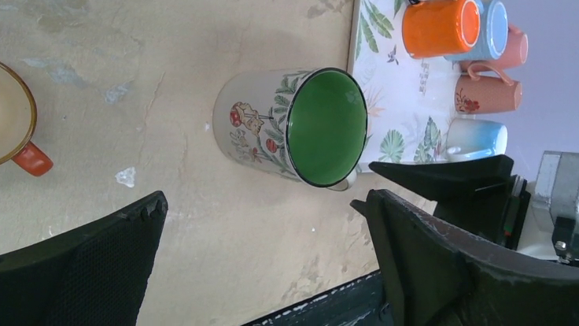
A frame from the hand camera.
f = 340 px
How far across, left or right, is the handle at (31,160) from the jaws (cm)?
14.5 cm left
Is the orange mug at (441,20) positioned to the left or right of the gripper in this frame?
right
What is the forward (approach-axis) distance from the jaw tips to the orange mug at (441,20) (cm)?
37.0 cm
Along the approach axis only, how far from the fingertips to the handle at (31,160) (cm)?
4.3 cm
